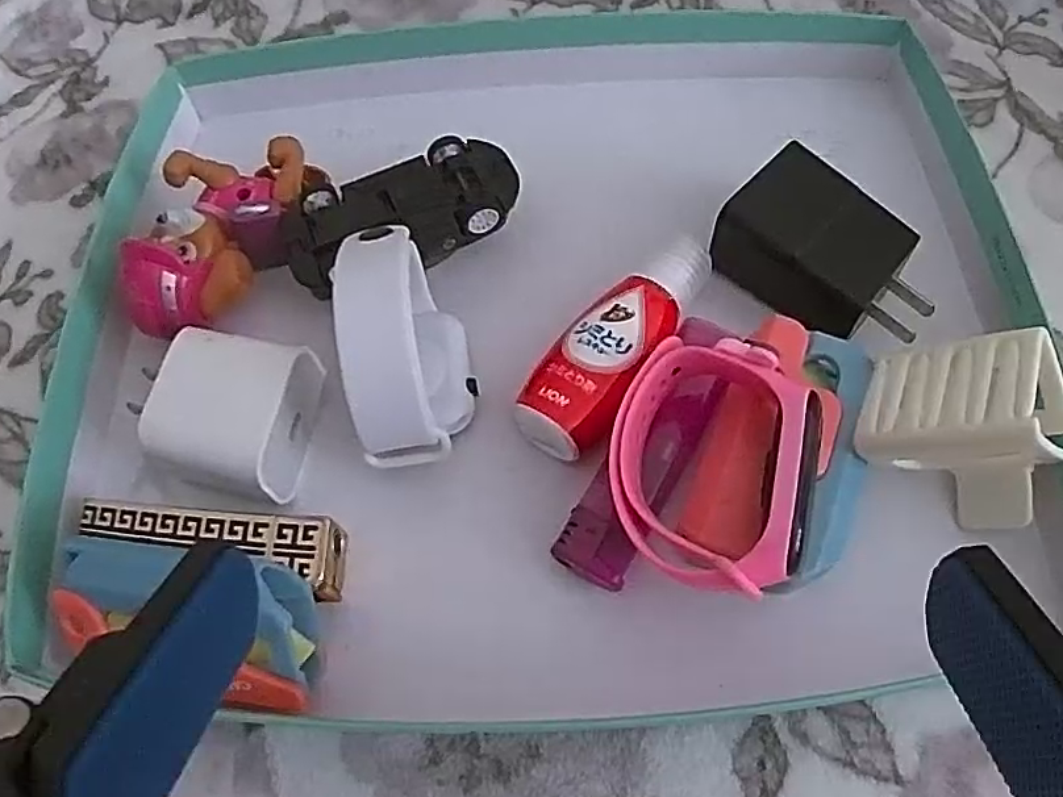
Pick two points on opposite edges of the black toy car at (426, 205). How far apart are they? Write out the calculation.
True size ≈ 7.5 cm
Edges: (288, 259), (516, 171)
Size in the image = √((516 − 288)² + (259 − 171)²) = 244 px
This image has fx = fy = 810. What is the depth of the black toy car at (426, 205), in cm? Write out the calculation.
Depth = focal length × true size ÷ size in the image = 810 × 7.5 ÷ 244 = 24.9 cm
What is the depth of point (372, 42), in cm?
28.4
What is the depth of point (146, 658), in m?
0.075
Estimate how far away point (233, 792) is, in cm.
17.0
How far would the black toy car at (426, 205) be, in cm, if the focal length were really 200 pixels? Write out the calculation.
Depth = focal length × true size ÷ size in the image = 200 × 7.5 ÷ 244 = 6.1 cm
